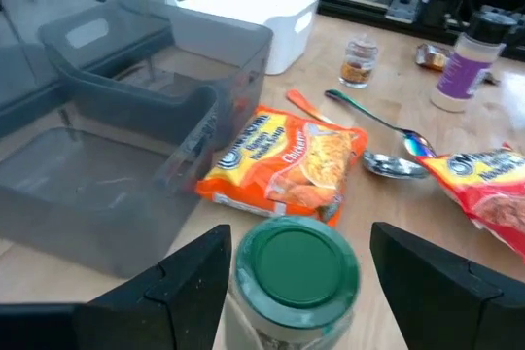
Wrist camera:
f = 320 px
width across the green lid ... 40 millimeters.
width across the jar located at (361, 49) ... 39 millimeters.
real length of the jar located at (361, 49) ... 66 millimeters.
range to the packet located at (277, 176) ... 234 millimeters.
